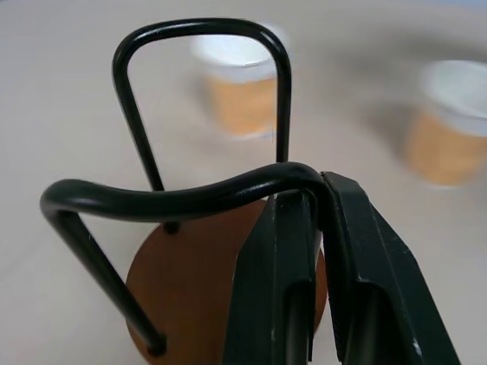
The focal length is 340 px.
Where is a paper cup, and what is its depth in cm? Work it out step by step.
Position in the image: (447, 140)
Edge pixels: (454, 185), (483, 63)
Apparent size = √((483 − 454)² + (185 − 63)²) = 125 px
Actual size ≈ 9.8 cm
Distance = focal length × actual size / apparent size = 340 × 9.8 / 125 = 26.7 cm
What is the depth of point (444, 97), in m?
0.246
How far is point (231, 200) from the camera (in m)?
0.069
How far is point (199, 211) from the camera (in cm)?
6.8
